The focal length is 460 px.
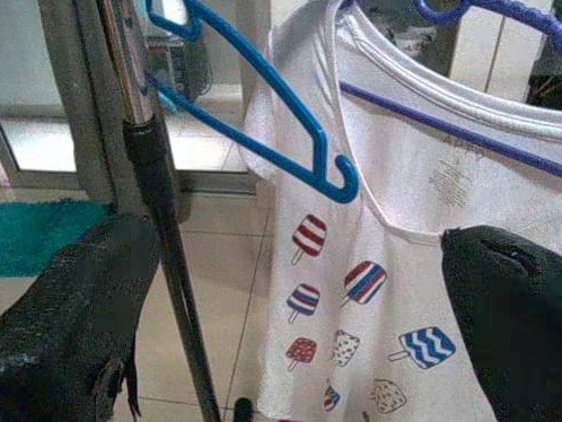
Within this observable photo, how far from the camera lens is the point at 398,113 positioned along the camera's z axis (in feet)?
1.118

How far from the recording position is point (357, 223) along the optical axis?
423 millimetres

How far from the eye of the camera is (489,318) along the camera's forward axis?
0.282 feet

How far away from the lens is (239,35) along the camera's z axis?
0.728 ft

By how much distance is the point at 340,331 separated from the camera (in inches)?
19.67

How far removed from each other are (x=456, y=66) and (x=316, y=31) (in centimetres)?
52.8

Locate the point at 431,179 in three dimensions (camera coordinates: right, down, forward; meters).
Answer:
(0.113, -0.023, 0.351)

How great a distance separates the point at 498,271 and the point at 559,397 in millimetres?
22

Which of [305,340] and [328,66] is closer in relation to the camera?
[328,66]

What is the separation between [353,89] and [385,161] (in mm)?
63

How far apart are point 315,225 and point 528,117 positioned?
0.754 feet

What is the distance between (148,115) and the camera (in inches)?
11.57

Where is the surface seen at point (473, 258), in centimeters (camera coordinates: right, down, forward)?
(3.8, 0.9, 9.2)

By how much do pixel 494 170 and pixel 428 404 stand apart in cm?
24.5

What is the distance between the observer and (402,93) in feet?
1.095

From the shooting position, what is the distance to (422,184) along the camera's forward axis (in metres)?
0.359

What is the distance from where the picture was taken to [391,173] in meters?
0.375

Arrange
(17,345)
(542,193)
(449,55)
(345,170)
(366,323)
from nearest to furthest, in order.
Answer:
(17,345) → (345,170) → (542,193) → (366,323) → (449,55)

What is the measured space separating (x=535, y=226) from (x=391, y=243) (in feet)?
0.404

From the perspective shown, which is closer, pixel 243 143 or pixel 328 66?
pixel 243 143

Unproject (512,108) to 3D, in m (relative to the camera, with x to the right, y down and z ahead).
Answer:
(0.141, -0.062, 0.285)

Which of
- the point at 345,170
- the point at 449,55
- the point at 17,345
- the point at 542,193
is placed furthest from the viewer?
the point at 449,55
